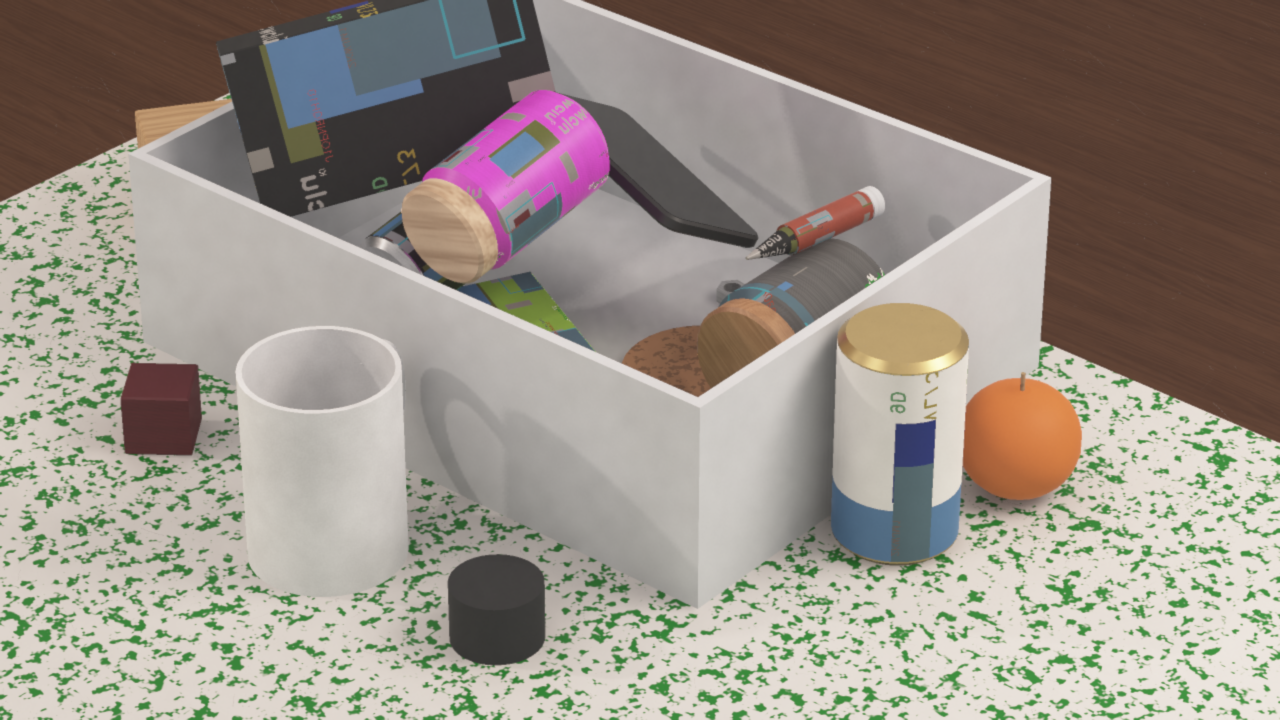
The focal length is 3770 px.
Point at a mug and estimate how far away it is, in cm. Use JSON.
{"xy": [323, 460], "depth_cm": 185.8}
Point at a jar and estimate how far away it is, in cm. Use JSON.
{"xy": [506, 186], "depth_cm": 197.8}
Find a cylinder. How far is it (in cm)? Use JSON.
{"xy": [496, 609], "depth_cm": 183.5}
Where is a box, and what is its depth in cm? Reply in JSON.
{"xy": [375, 93], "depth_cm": 204.4}
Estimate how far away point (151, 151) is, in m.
2.051
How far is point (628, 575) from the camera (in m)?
1.918
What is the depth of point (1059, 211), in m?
3.484
